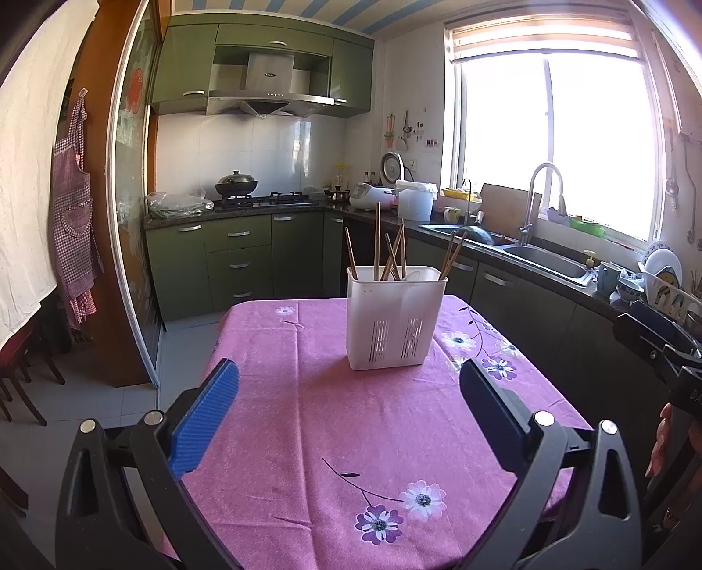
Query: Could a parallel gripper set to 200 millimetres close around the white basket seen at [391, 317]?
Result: Yes
